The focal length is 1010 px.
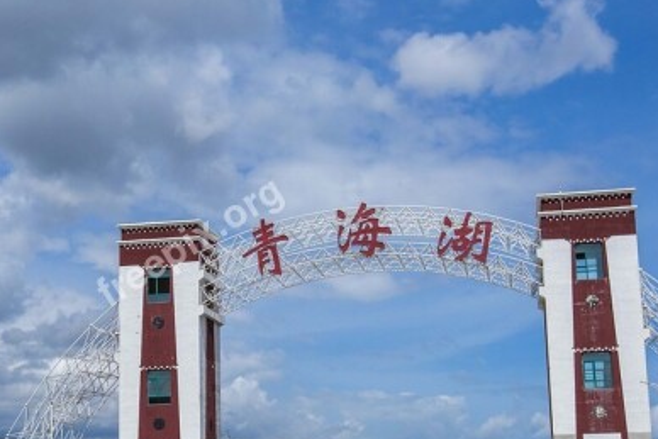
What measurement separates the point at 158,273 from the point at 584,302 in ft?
67.7

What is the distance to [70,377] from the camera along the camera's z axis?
49.3 m

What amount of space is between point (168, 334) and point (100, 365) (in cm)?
413

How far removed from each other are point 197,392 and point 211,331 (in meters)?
4.66

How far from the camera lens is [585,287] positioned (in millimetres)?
46909

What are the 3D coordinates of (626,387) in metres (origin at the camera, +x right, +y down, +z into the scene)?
(13.05, 7.46, 45.52)

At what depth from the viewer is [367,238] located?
152 feet

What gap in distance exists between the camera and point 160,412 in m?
49.1

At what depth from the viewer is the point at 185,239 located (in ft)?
167

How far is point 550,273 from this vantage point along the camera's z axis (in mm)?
47092

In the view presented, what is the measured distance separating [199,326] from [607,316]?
19209 mm

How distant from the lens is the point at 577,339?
46252 mm

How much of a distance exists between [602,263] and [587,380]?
17.7 ft

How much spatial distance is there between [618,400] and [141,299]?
23.1 m

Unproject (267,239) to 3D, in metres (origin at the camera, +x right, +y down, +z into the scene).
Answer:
(-2.93, 0.98, 47.41)

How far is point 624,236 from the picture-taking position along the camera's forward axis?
47375mm

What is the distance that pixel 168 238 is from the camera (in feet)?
169

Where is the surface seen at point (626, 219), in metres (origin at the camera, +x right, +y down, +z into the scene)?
(13.41, 0.09, 47.55)
